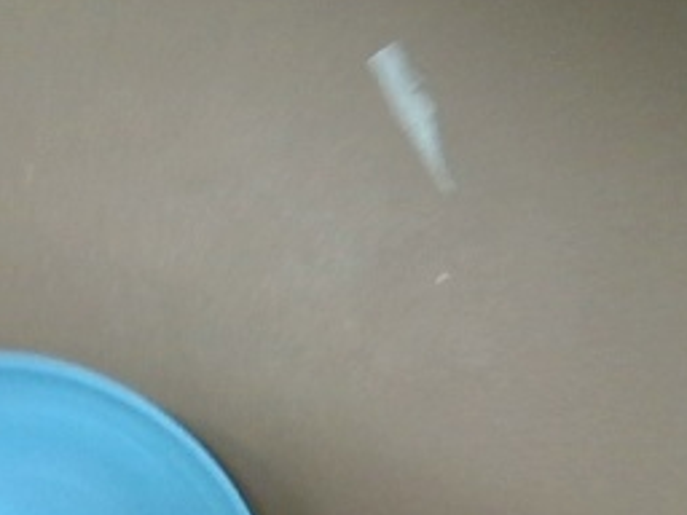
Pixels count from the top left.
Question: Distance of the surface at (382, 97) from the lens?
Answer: I'd estimate 14.7 inches.

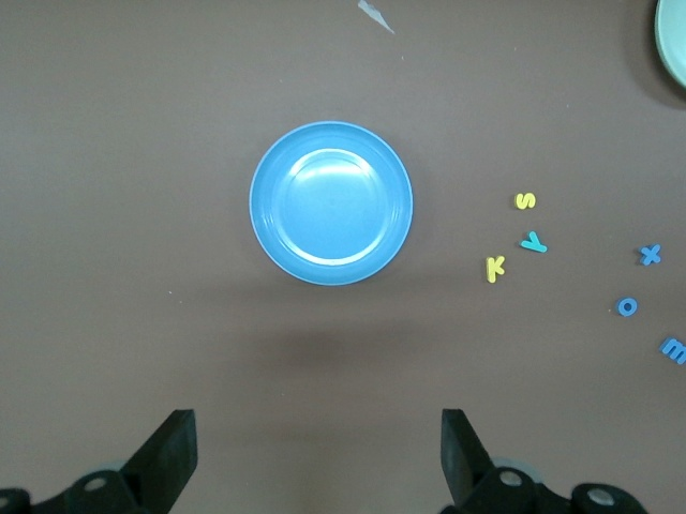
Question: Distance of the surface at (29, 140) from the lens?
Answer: I'd estimate 20.0 inches.

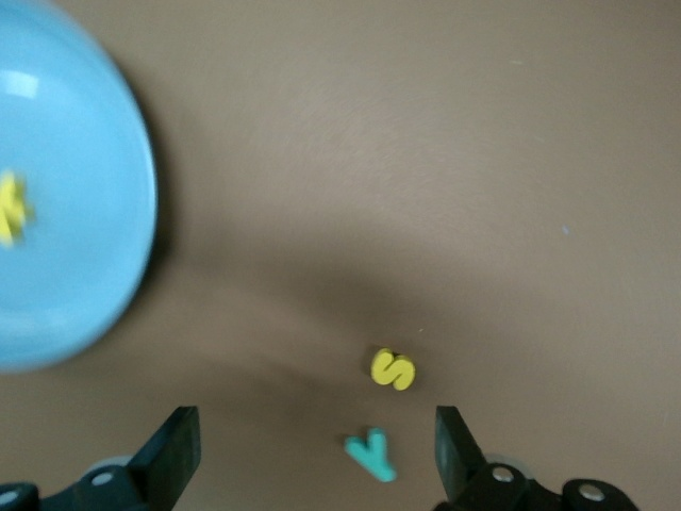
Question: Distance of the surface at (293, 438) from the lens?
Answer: I'd estimate 10.2 inches.

